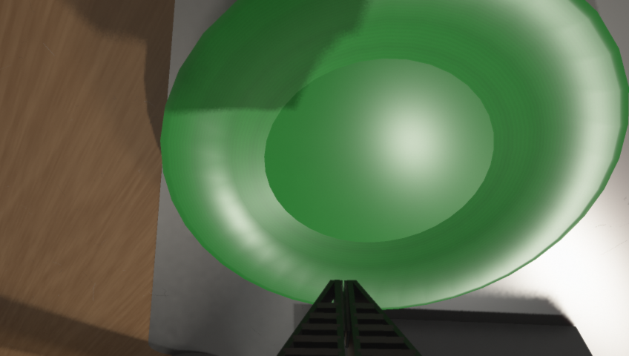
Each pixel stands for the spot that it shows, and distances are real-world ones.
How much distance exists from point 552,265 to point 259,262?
0.637 ft

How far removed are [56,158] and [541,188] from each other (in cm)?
25.2

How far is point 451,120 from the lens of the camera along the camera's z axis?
16.4 cm

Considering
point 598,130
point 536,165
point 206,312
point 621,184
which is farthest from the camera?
point 206,312

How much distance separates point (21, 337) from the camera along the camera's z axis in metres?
0.321

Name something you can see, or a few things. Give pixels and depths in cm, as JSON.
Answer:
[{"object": "plate", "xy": [392, 140], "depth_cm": 17.2}]

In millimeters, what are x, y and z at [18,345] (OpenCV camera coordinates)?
(-279, 157, 332)

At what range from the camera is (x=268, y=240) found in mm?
209

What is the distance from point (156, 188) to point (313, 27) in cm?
13.0

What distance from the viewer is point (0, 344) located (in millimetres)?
332

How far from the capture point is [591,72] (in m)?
0.130

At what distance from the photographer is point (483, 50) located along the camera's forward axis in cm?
13.8

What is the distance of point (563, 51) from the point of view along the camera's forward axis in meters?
0.128

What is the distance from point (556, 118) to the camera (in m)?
0.151

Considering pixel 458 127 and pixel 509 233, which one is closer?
pixel 458 127

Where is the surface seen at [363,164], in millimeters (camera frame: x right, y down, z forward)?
(25, -7, 182)

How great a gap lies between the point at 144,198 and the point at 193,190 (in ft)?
0.171

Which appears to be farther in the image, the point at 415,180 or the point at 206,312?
the point at 206,312
